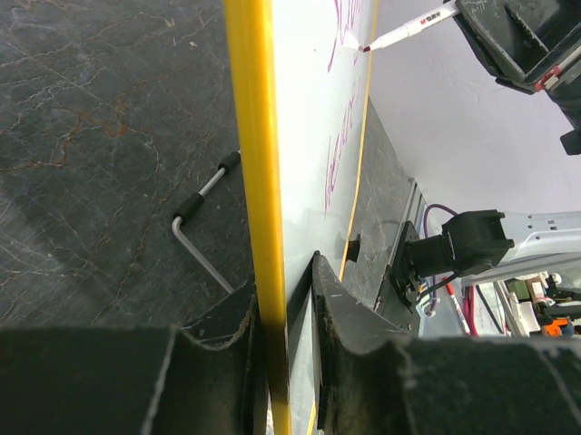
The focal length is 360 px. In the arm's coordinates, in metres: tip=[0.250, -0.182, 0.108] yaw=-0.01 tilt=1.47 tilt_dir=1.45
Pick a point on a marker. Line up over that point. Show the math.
Marker: pixel (440, 14)
Where the gripper would land: (152, 314)
Error right in the picture ≈ 0.068 m
Error up in the picture ≈ 0.194 m
Picture right, in the arm's axes = (cos(yaw), sin(yaw)) = (cos(-0.01), sin(-0.01)) = (1.000, -0.010)
Picture up, in the arm's axes = (-sin(yaw), cos(yaw)) = (0.010, 1.000)
Move = error right * picture right + error up * picture up = 0.068 * (1.000, -0.010) + 0.194 * (0.010, 1.000) = (0.070, 0.193) m
New position = tip + move = (0.250, -0.182) + (0.070, 0.193) = (0.320, 0.011) m
Distance to move = sqrt(0.070^2 + 0.193^2) = 0.205 m
Lined up already (within 0.02 m)? 0.205 >= 0.02, so no
